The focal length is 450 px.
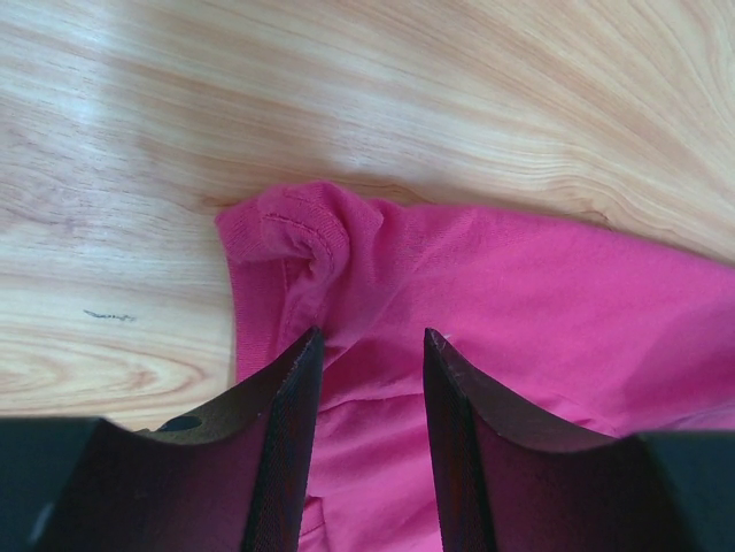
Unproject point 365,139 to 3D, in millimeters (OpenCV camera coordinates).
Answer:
(-3, -40, 129)

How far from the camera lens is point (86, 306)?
0.130 meters

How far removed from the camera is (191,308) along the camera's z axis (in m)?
0.141

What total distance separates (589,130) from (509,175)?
1.26 inches

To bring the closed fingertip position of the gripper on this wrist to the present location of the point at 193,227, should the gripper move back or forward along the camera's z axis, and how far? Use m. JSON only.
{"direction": "back", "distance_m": 0.022}

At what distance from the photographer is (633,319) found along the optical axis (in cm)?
20.9

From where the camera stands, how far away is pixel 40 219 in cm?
11.4

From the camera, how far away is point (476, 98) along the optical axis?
13.3cm

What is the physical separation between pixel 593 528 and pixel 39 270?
139mm

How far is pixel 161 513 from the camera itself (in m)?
0.044

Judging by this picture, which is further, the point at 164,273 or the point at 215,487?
the point at 164,273

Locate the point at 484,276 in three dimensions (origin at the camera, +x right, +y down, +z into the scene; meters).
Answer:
(0.040, -0.001, 0.164)

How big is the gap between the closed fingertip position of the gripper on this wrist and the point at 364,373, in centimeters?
2.2

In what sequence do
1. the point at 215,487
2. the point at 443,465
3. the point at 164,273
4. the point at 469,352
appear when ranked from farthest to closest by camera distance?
the point at 469,352 → the point at 164,273 → the point at 443,465 → the point at 215,487

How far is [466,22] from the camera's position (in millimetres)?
120

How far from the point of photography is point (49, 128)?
0.104 meters

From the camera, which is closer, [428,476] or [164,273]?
[164,273]

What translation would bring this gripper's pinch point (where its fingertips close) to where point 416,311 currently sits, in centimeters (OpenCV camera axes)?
(1.6, -0.9, 1.3)

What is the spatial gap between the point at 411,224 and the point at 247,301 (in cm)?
5.6

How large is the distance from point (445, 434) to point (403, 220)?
65 mm

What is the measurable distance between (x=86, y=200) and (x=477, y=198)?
0.116 m

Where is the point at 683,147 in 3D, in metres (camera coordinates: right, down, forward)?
(0.118, -0.050, 0.170)

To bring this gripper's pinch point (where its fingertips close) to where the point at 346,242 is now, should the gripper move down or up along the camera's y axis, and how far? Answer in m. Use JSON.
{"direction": "up", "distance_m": 0.031}

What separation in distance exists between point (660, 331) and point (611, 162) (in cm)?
10.7

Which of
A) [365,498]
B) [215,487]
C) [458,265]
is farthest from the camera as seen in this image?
[365,498]

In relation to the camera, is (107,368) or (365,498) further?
(365,498)

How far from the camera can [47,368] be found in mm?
137
